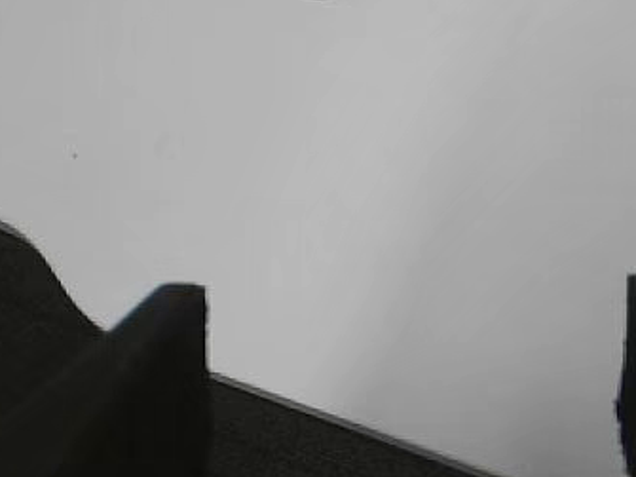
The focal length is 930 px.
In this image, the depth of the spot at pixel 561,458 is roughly 31.4 cm.
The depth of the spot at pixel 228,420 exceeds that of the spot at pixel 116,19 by 64.4 cm.
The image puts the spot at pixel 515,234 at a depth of 33.9 cm.
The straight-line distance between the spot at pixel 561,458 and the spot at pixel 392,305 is 7.7 cm.
